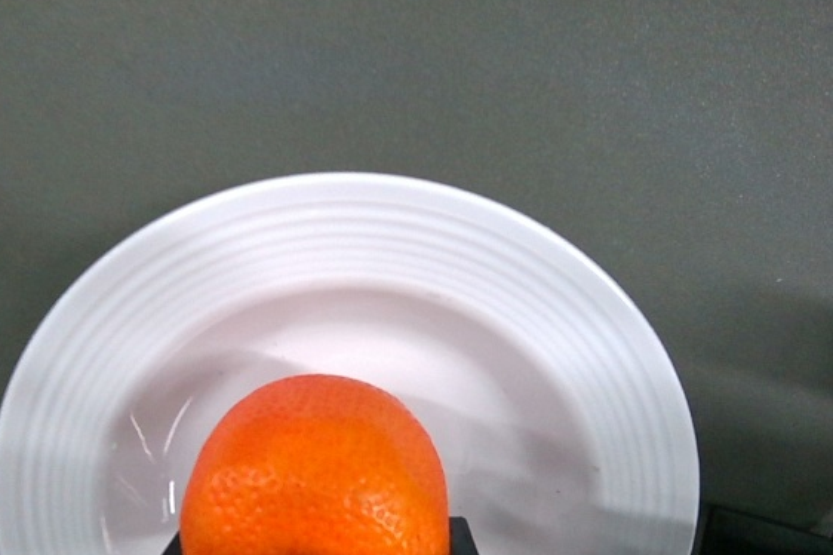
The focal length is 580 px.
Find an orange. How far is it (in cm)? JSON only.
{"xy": [314, 524], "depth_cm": 11.7}
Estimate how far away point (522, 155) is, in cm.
18.1
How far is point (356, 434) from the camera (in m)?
0.13
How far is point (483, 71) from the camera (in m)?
0.17
